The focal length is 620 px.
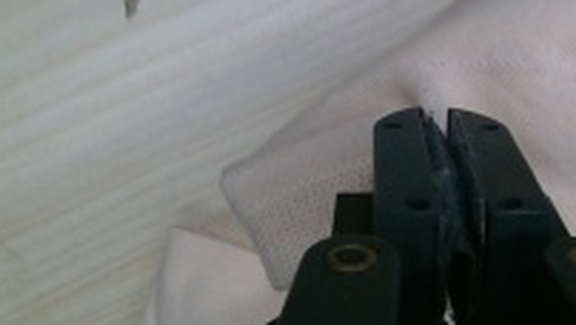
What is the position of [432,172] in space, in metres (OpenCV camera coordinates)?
(0.022, 0.002, 0.091)

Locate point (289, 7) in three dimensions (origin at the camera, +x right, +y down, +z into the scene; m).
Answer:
(0.001, -0.061, 0.242)

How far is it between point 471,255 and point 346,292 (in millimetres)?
23

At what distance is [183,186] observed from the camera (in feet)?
0.790

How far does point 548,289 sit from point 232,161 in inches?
7.00

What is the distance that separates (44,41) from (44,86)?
0.059 feet

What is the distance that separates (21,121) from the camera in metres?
0.250

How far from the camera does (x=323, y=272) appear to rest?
72mm

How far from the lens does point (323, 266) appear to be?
72 millimetres

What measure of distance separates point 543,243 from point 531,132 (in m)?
0.045

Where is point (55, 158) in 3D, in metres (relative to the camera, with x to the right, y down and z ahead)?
(-0.085, -0.002, 0.247)

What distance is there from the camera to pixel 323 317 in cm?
6.4

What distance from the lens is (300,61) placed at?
0.785ft

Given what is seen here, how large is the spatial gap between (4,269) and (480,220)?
21.2cm

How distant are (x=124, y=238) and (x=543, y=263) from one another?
194mm

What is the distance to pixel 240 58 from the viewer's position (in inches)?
9.53

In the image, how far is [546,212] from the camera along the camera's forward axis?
0.076 m

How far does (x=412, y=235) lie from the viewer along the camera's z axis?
79 mm
